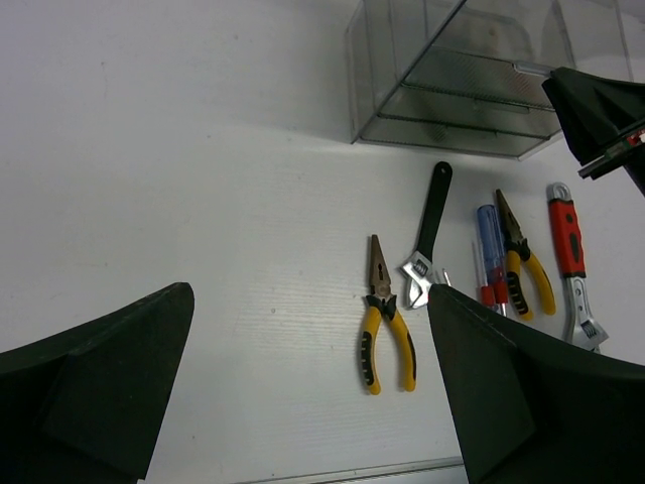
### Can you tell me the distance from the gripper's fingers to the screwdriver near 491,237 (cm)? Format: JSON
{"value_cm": 37.5}

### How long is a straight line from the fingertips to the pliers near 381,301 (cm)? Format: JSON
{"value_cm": 25.9}

